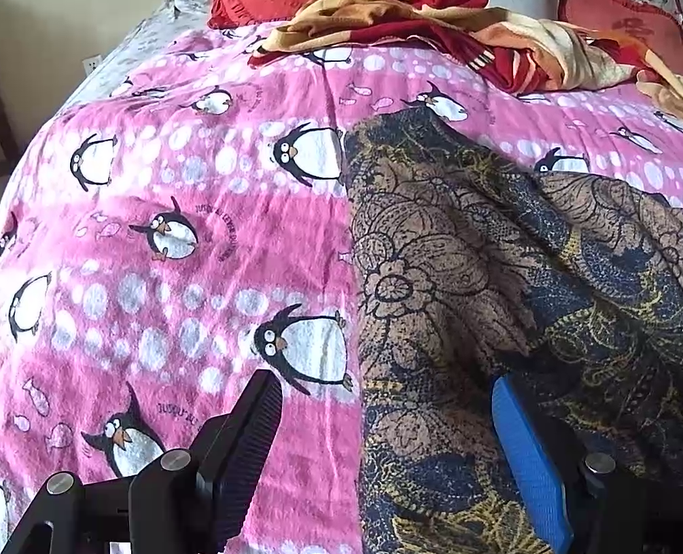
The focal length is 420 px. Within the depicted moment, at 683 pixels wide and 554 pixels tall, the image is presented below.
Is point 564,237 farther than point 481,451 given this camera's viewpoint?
Yes

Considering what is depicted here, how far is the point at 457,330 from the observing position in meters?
0.175

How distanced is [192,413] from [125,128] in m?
0.229

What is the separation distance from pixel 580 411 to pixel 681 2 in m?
1.207

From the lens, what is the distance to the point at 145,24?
27.58 inches

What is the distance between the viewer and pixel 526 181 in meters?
0.233

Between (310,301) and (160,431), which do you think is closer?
(160,431)

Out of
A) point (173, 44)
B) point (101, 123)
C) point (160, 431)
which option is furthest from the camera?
point (173, 44)

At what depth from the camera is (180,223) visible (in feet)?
0.814

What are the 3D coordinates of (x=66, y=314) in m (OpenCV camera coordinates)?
(-0.160, 0.021, 0.204)

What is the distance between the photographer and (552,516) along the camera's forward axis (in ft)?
0.202

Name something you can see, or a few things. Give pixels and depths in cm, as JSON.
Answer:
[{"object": "penguin bedspread", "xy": [173, 258], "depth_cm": 23.6}]

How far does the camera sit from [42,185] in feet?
0.871

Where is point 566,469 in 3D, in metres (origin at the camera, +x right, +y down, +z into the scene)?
(0.043, 0.038, 0.067)

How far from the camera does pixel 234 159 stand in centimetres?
26.7

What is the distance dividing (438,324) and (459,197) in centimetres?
8.3

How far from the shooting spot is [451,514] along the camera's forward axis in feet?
0.446

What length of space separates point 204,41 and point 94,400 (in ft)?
1.665
